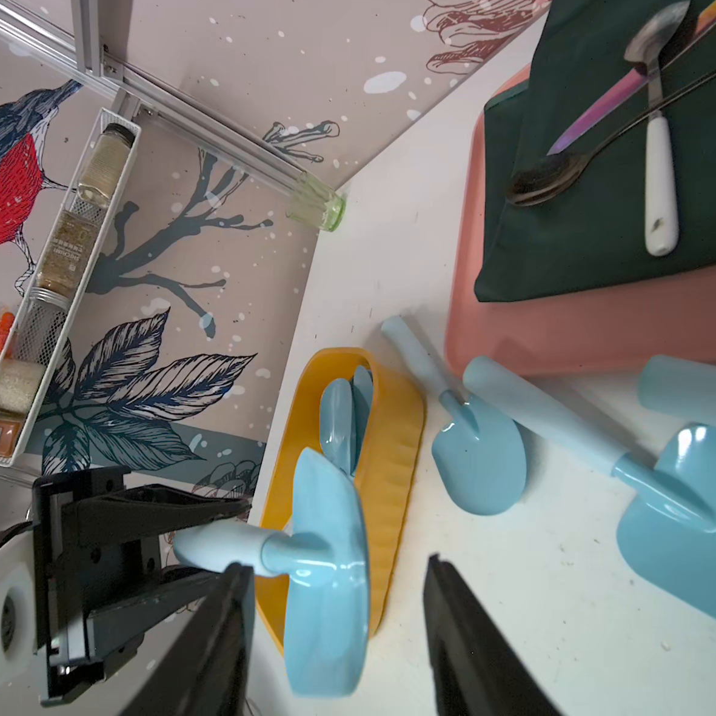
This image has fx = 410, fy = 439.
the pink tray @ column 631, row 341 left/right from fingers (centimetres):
right: 16.7
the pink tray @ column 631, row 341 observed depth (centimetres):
23.2
